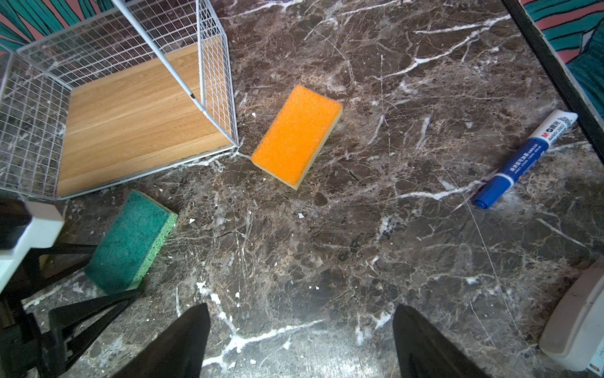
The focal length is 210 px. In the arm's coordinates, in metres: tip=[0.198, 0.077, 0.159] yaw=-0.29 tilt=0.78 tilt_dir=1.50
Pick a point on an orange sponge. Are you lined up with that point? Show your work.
Orange sponge: at (286, 152)
Where the gripper would land if lowered vertically: (326, 284)
Error right in the picture ≈ -0.041 m
Error up in the picture ≈ 0.144 m
Picture right, in the arm's axes = (cos(yaw), sin(yaw)) = (cos(-0.29), sin(-0.29)) = (0.958, -0.286)
Picture up, in the arm's axes = (-sin(yaw), cos(yaw)) = (0.286, 0.958)
Move = error right * picture right + error up * picture up = -0.041 * (0.958, -0.286) + 0.144 * (0.286, 0.958) = (0.002, 0.150) m
Goal = tip + move = (0.198, 0.077) + (0.002, 0.150) = (0.200, 0.227) m
Distance to move = sqrt(0.002^2 + 0.150^2) = 0.150 m
Lined up (within 0.02 m)? 0.150 >= 0.02, so no
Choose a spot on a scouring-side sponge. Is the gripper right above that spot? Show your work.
Scouring-side sponge: at (126, 251)
Where the gripper would land if lowered vertically: (326, 284)
Error right in the picture ≈ -0.248 m
Error up in the picture ≈ 0.038 m
Picture right, in the arm's axes = (cos(yaw), sin(yaw)) = (cos(-0.29), sin(-0.29)) = (0.958, -0.286)
Picture up, in the arm's axes = (-sin(yaw), cos(yaw)) = (0.286, 0.958)
Move = error right * picture right + error up * picture up = -0.248 * (0.958, -0.286) + 0.038 * (0.286, 0.958) = (-0.227, 0.107) m
Goal = tip + move = (0.198, 0.077) + (-0.227, 0.107) = (-0.029, 0.184) m
Distance to move = sqrt((-0.227)^2 + 0.107^2) = 0.251 m
Lined up (within 0.02 m)? 0.251 >= 0.02, so no
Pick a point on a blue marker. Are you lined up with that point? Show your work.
Blue marker: at (542, 138)
Where the gripper would land if lowered vertically: (326, 284)
Error right in the picture ≈ 0.227 m
Error up in the picture ≈ 0.135 m
Picture right, in the arm's axes = (cos(yaw), sin(yaw)) = (cos(-0.29), sin(-0.29)) = (0.958, -0.286)
Picture up, in the arm's axes = (-sin(yaw), cos(yaw)) = (0.286, 0.958)
Move = error right * picture right + error up * picture up = 0.227 * (0.958, -0.286) + 0.135 * (0.286, 0.958) = (0.256, 0.064) m
Goal = tip + move = (0.198, 0.077) + (0.256, 0.064) = (0.454, 0.141) m
Distance to move = sqrt(0.256^2 + 0.064^2) = 0.264 m
Lined up (within 0.02 m)? 0.264 >= 0.02, so no
